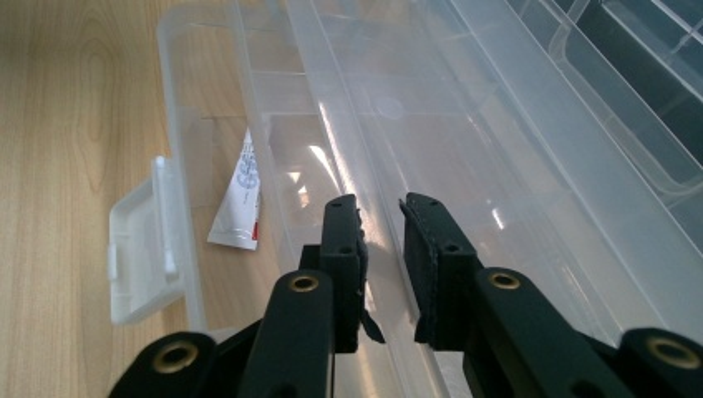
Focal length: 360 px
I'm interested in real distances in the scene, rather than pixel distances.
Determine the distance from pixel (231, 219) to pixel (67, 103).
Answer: approximately 169 millimeters
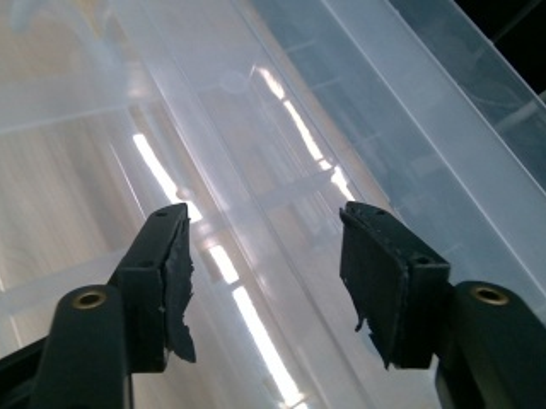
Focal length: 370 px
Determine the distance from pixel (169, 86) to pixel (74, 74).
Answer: approximately 87 millimeters
